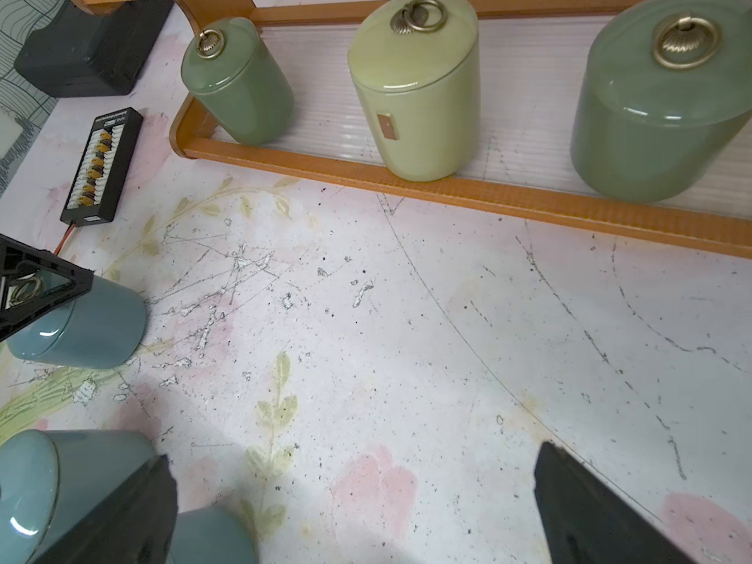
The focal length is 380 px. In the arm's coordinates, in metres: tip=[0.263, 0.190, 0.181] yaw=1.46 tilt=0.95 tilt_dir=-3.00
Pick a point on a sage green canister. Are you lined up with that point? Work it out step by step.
Sage green canister: at (690, 57)
Where the gripper would land if it went straight down: (442, 460)
Error right in the picture ~ 0.135 m
Error up in the picture ~ 0.149 m
Picture right, in the arm's axes = (cos(yaw), sin(yaw)) = (cos(1.46), sin(1.46)) = (0.111, 0.994)
Picture up, in the arm's axes = (-sin(yaw), cos(yaw)) = (-0.994, 0.111)
Move = error right * picture right + error up * picture up = 0.135 * (0.111, 0.994) + 0.149 * (-0.994, 0.111) = (-0.133, 0.151) m
Target = tip + move = (0.263, 0.190) + (-0.133, 0.151) = (0.130, 0.341) m
Length of the move = sqrt((-0.133)**2 + 0.151**2) = 0.201 m
Lined up (within 0.02 m)? 0.201 >= 0.02, so no
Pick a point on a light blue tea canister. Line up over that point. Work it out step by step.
Light blue tea canister: at (90, 334)
Where the gripper would land if it went straight down: (442, 460)
Error right in the picture ~ -0.278 m
Error up in the picture ~ 0.085 m
Picture right, in the arm's axes = (cos(yaw), sin(yaw)) = (cos(1.46), sin(1.46)) = (0.111, 0.994)
Picture up, in the arm's axes = (-sin(yaw), cos(yaw)) = (-0.994, 0.111)
Move = error right * picture right + error up * picture up = -0.278 * (0.111, 0.994) + 0.085 * (-0.994, 0.111) = (-0.115, -0.267) m
Target = tip + move = (0.263, 0.190) + (-0.115, -0.267) = (0.148, -0.077) m
Length of the move = sqrt((-0.115)**2 + (-0.267)**2) = 0.291 m
Lined up already (within 0.02 m)? 0.291 >= 0.02, so no
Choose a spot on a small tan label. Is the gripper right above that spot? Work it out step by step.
Small tan label: at (384, 118)
Where the gripper would land if it went straight down: (442, 460)
Error right in the picture ~ -0.006 m
Error up in the picture ~ 0.180 m
Picture right, in the arm's axes = (cos(yaw), sin(yaw)) = (cos(1.46), sin(1.46)) = (0.111, 0.994)
Picture up, in the arm's axes = (-sin(yaw), cos(yaw)) = (-0.994, 0.111)
Move = error right * picture right + error up * picture up = -0.006 * (0.111, 0.994) + 0.180 * (-0.994, 0.111) = (-0.180, 0.014) m
Target = tip + move = (0.263, 0.190) + (-0.180, 0.014) = (0.083, 0.204) m
Length of the move = sqrt((-0.180)**2 + 0.014**2) = 0.181 m
Lined up (within 0.02 m)? 0.181 >= 0.02, so no
